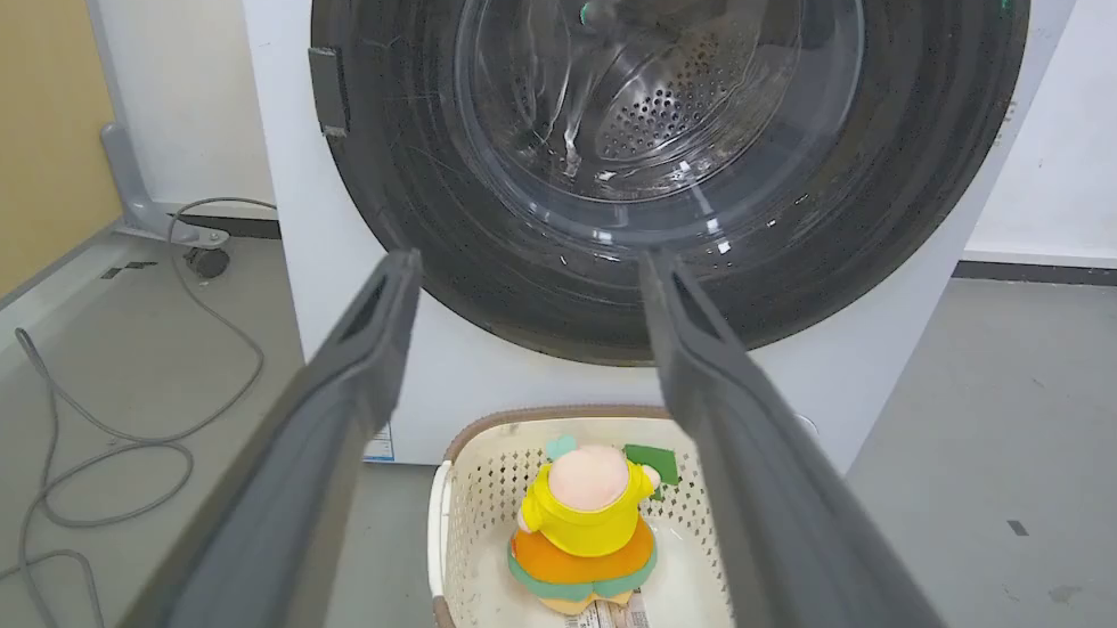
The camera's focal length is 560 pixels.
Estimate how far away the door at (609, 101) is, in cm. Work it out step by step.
True size: about 49.1 cm
Endpoints: (315, 101), (1007, 101)
Size in the image = 1007 - 315 = 692 px
Depth = focal length * true size / size in the image = 560 * 49.1 / 692 = 39.7 cm
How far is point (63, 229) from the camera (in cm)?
88.4
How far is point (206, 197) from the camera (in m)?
1.080
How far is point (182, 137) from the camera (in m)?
1.021
